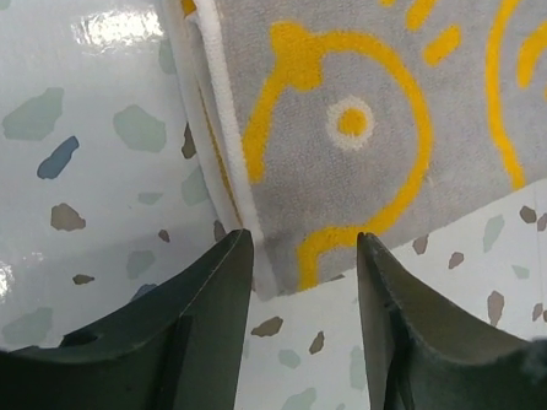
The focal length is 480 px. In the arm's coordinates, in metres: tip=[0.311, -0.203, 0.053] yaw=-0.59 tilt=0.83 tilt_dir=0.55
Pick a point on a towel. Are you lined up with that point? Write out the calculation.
Towel: pixel (388, 71)
Going straight down, the gripper lands at: (282, 227)
Offset right in the image ≈ 0.041 m
Offset up in the image ≈ 0.054 m
Image right, in the arm's axes = (cos(yaw), sin(yaw)) = (cos(-0.59), sin(-0.59)) = (0.831, -0.556)
Image up, in the arm's axes = (-sin(yaw), cos(yaw)) = (0.556, 0.831)
Move = offset right × image right + offset up × image up = 0.041 × (0.831, -0.556) + 0.054 × (0.556, 0.831) = (0.064, 0.022) m
Goal = tip + move = (0.311, -0.203) + (0.064, 0.022) = (0.375, -0.181) m
Length of the move = √(0.064² + 0.022²) = 0.068 m
Lined up (within 0.02 m)? 0.068 ≥ 0.02, so no
